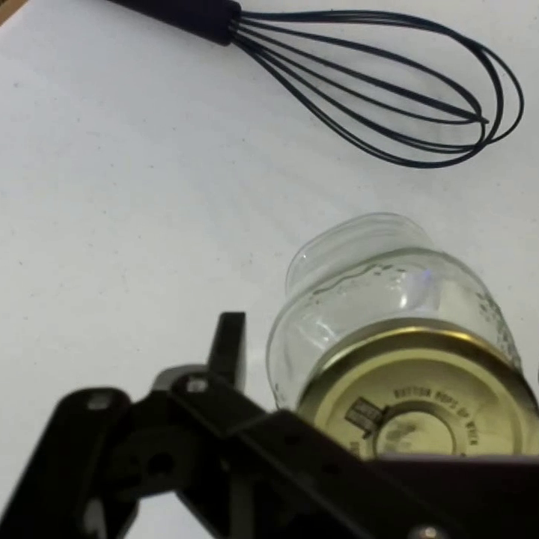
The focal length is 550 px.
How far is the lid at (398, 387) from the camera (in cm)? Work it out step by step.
Physical size ≈ 5.8 cm
Edge pixels: (305, 389), (527, 385)
Apparent size = √((527 − 305)² + (389 − 385)²) = 222 px
Depth = focal length × physical size ÷ apparent size = 550 × 5.8 ÷ 222 = 14.4 cm
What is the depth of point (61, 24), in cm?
29.8
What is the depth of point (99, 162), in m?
0.313
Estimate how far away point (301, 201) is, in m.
0.309
